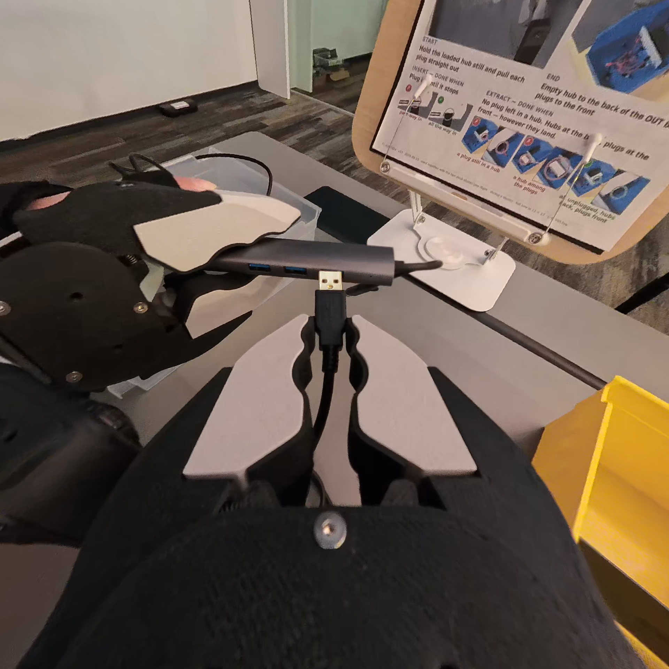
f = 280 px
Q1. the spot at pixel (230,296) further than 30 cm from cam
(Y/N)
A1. N

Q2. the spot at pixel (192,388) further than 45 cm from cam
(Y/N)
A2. N

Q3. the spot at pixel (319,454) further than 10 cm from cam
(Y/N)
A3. Y

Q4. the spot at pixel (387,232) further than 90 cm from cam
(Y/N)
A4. N

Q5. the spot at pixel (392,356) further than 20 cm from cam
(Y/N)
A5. N

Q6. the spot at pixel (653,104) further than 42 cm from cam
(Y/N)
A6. N

